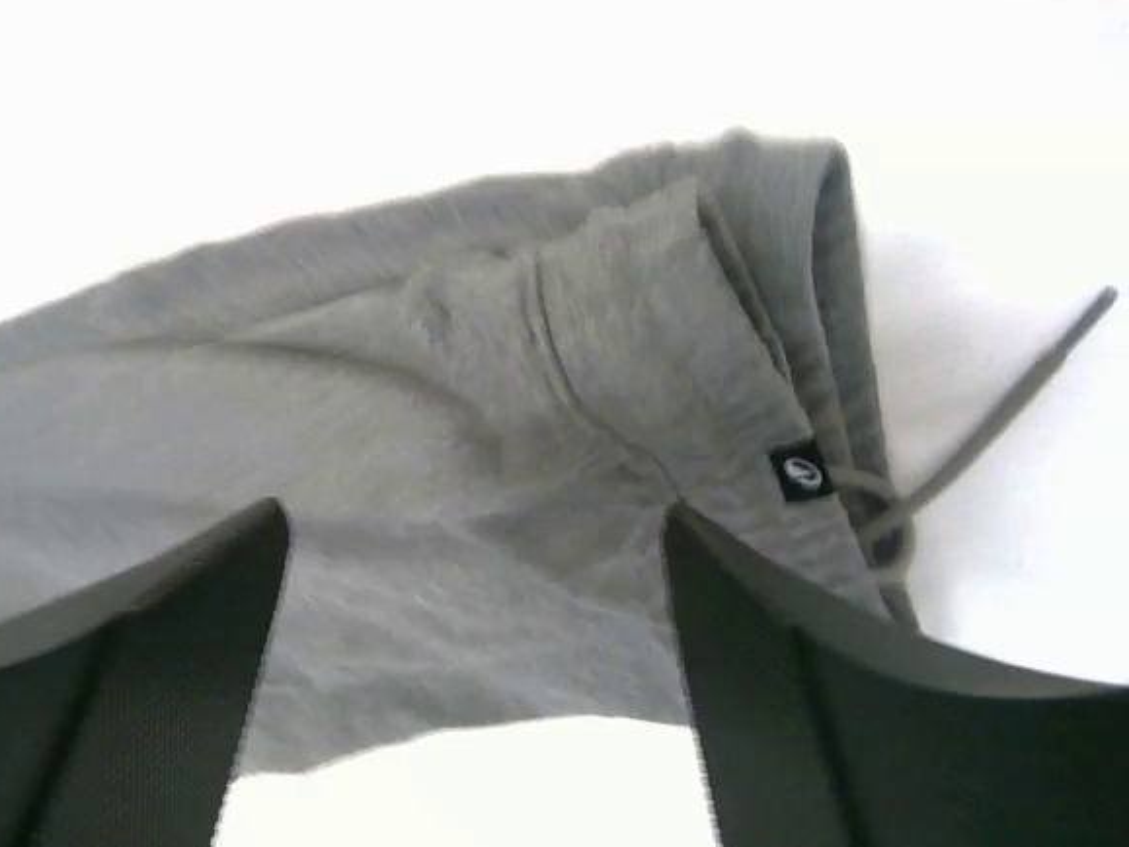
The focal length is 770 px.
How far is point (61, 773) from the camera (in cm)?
7.6
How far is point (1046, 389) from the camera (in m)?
0.22
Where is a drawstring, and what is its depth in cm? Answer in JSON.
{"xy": [1032, 385], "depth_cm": 22.4}
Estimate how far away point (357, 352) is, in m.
0.28
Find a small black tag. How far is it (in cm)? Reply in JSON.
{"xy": [800, 473], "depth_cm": 20.9}
